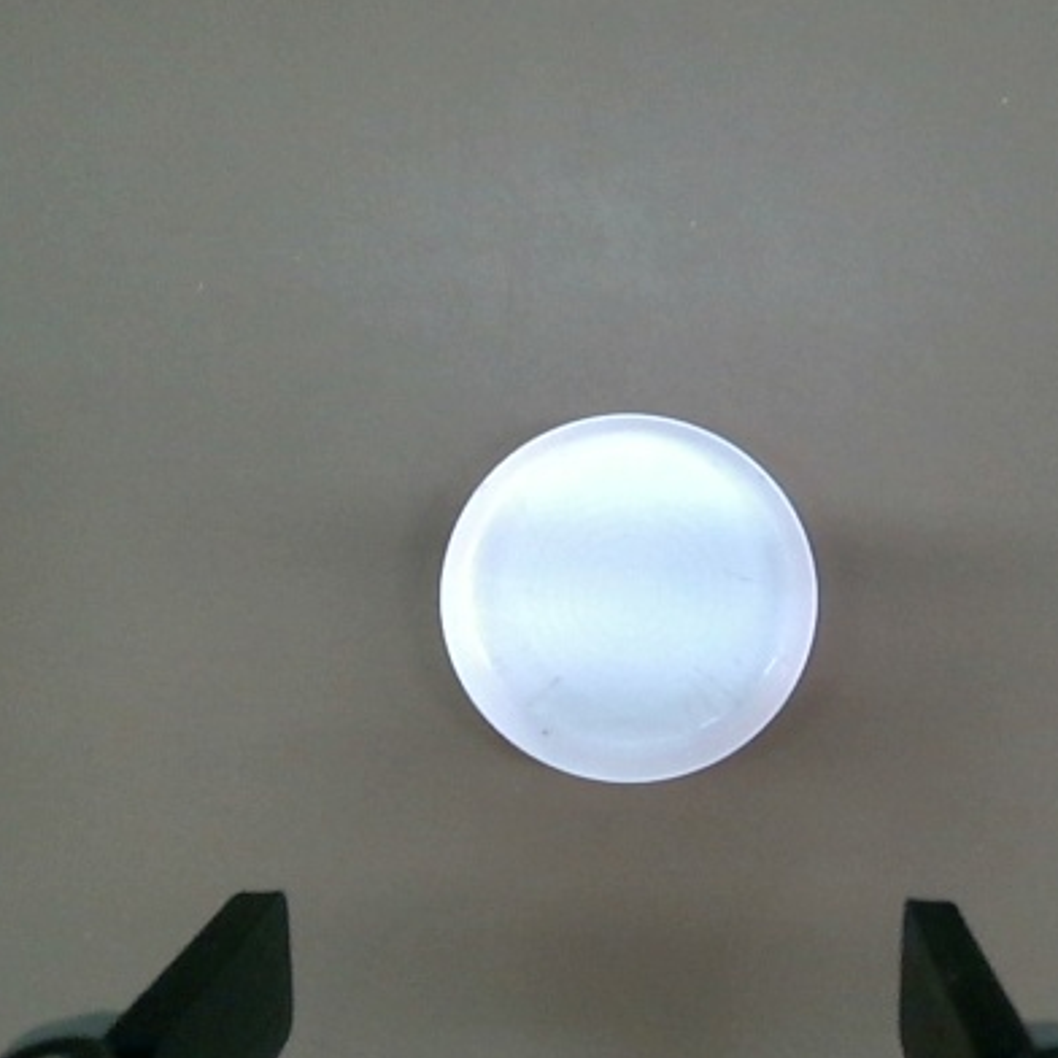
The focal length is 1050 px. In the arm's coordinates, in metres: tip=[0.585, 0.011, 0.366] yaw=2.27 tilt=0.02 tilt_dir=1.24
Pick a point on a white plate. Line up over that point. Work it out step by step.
White plate: at (627, 592)
Where the gripper would land: (638, 569)
Offset right in the picture ≈ -0.005 m
Offset up in the picture ≈ -0.011 m
Picture right, in the arm's axes = (cos(yaw), sin(yaw)) = (cos(2.27), sin(2.27)) = (-0.644, 0.765)
Picture up, in the arm's axes = (-sin(yaw), cos(yaw)) = (-0.765, -0.644)
Move = offset right · picture right + offset up · picture up = -0.005 · (-0.644, 0.765) + (-0.011) · (-0.765, -0.644) = (0.012, 0.003) m
Target = tip + move = (0.585, 0.011) + (0.012, 0.003) = (0.597, 0.014) m
Length of the move = √(0.012² + 0.003²) = 0.012 m
Lined up to begin with (within 0.02 m)? 0.012 < 0.02, so yes
